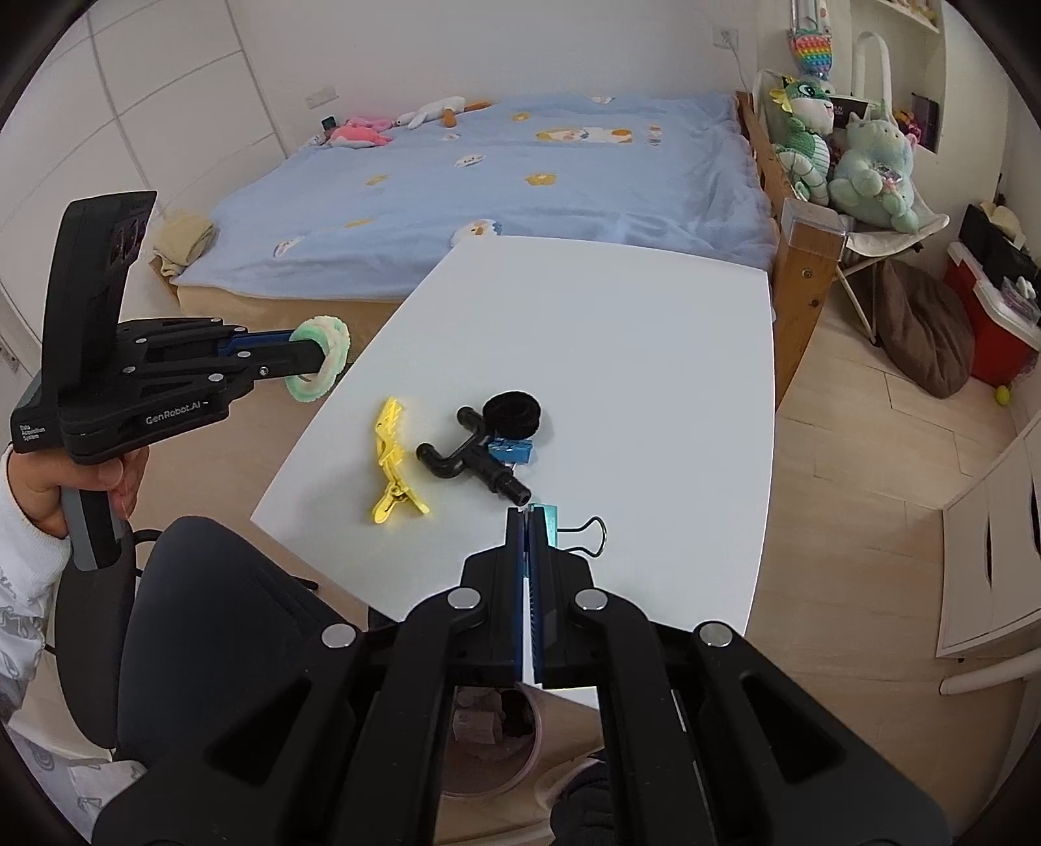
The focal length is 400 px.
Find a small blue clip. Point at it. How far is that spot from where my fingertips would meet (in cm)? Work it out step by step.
Where the fingertips would meet: at (523, 532), depth ≈ 12.9 cm
Small blue clip: at (511, 450), depth ≈ 24.5 cm
Forward = object depth − fingertip depth = 24.5 − 12.9 = 11.6 cm
Right of the fingertips ≈ -0.7 cm
Down from the fingertips ≈ -1.9 cm
Total distance = √(forward² + right² + down²) = √(11.6² + (-0.7)² + (-1.9)²) = 11.8 cm
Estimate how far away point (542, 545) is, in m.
0.102
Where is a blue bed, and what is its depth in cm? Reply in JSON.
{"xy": [521, 188], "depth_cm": 69.2}
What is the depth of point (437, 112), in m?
1.245
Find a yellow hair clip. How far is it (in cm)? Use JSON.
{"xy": [394, 461], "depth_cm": 26.0}
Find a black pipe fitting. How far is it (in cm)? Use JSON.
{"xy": [469, 461], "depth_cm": 24.4}
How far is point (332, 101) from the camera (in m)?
1.357
